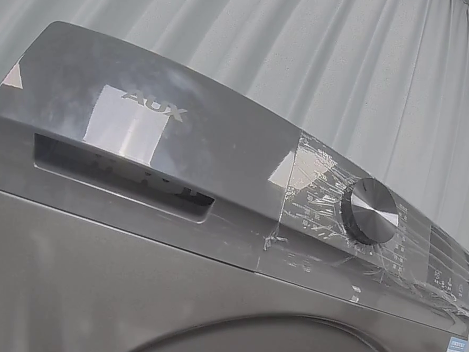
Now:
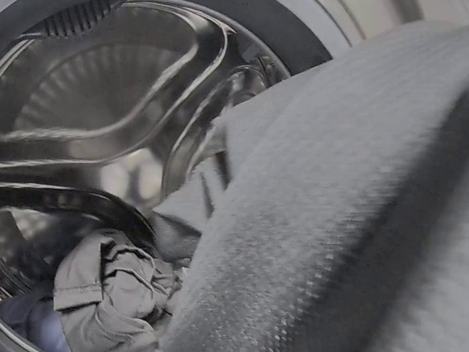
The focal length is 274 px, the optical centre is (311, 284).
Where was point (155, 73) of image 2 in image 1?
hidden
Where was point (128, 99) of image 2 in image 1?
hidden
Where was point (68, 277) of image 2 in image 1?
out of view
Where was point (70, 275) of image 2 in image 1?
out of view
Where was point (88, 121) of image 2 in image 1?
out of view
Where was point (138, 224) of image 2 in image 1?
out of view
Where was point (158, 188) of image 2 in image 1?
out of view
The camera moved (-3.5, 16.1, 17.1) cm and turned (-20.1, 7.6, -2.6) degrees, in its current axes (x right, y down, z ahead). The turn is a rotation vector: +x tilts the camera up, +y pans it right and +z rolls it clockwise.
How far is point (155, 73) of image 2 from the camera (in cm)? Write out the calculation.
In image 1: hidden, so can't triangulate
Depth ≈ 27.8 cm
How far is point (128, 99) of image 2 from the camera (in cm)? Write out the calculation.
In image 1: hidden, so can't triangulate
Depth ≈ 26.9 cm
